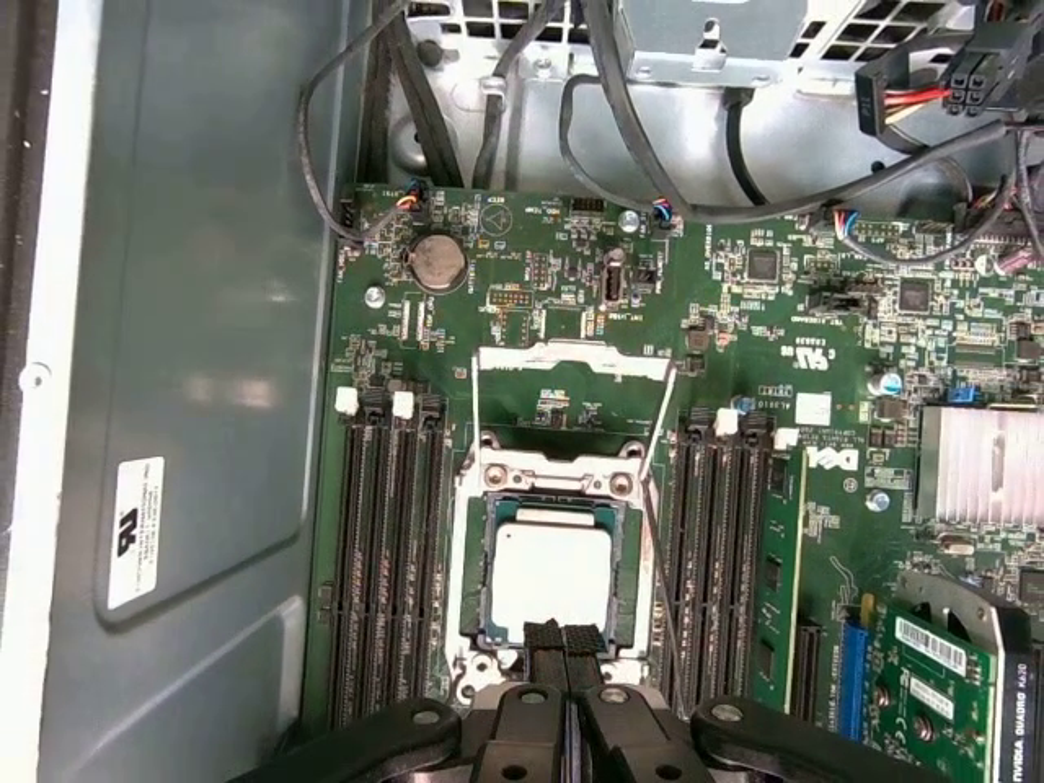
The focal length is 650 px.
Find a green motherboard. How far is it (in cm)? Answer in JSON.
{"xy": [809, 351], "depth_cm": 24.3}
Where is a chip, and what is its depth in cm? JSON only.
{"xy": [915, 292], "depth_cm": 24.2}
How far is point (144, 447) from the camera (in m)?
0.138
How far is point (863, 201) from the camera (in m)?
0.256
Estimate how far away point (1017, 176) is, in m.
0.231
